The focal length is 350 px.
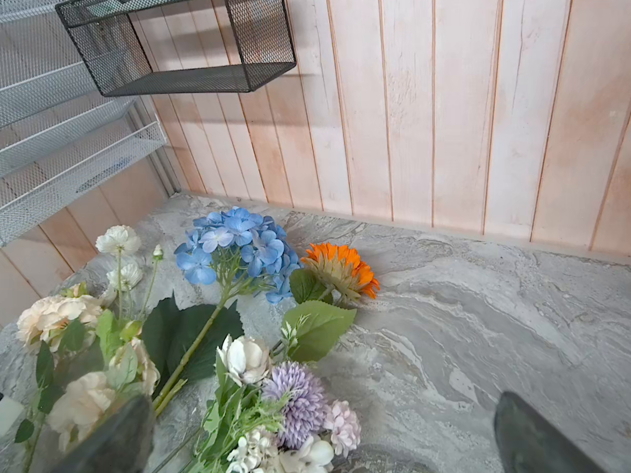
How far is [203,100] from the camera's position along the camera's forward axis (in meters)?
0.678

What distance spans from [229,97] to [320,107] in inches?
7.58

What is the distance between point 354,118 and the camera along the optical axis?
542 millimetres

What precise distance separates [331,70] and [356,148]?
12.1cm

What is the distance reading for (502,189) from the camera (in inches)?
19.37

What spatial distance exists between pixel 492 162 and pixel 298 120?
1.041 ft

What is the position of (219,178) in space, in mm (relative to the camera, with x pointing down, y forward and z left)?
(-126, 788, 219)

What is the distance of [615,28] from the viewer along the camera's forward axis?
1.119 feet

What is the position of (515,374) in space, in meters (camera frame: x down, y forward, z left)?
(0.131, 0.359, -0.203)

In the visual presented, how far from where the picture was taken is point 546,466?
0.076 metres

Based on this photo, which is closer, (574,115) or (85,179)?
(574,115)

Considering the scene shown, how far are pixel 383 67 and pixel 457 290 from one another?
303mm

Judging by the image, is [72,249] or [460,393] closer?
[460,393]

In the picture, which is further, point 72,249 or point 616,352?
point 72,249

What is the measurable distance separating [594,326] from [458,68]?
32.1 cm

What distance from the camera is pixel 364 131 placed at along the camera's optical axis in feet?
1.795

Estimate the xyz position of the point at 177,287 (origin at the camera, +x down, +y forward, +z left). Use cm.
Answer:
(7.6, 57.5, 22.4)

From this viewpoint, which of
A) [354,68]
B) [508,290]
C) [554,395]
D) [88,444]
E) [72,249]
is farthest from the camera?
[72,249]

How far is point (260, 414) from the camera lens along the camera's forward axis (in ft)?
0.932

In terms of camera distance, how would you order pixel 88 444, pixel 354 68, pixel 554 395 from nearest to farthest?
pixel 88 444
pixel 554 395
pixel 354 68

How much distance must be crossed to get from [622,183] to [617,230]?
0.211ft

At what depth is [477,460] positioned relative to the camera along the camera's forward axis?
0.313 metres

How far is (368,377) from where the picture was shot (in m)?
0.390
